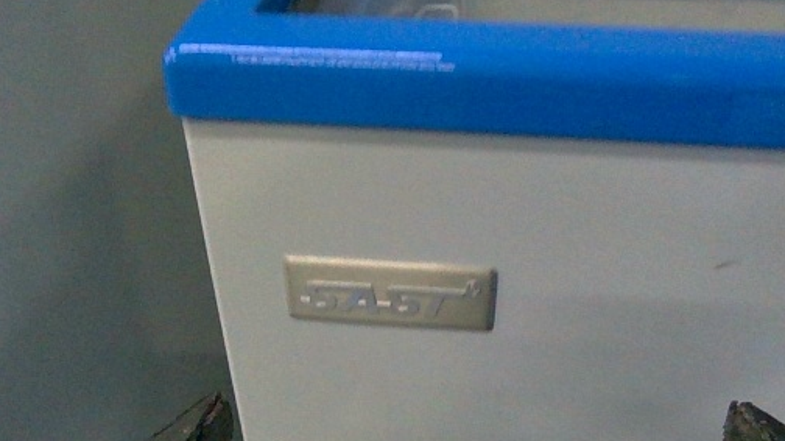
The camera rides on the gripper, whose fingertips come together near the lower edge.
Question: Say whether the arm needs to shift left or right to align with the silver brand badge seen at (391, 293).
Answer: Hmm, left.

Question: After going 7.2 centimetres forward, am I still short of the silver brand badge seen at (391, 293)? Answer yes or no.
Answer: yes

